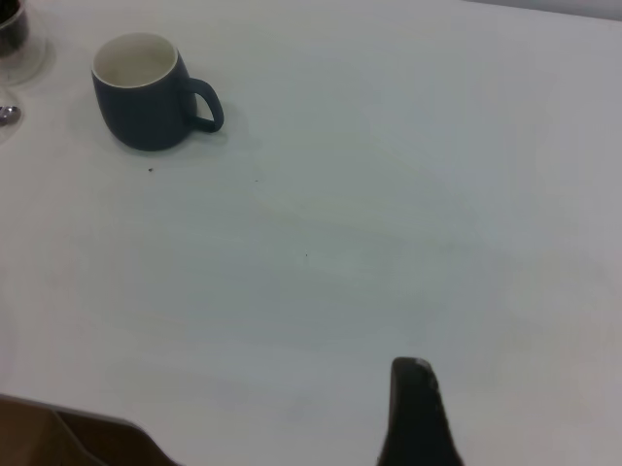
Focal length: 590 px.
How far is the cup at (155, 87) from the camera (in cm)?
56.5
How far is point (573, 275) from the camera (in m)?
0.529
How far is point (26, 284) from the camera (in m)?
0.528
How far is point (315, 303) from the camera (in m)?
0.516
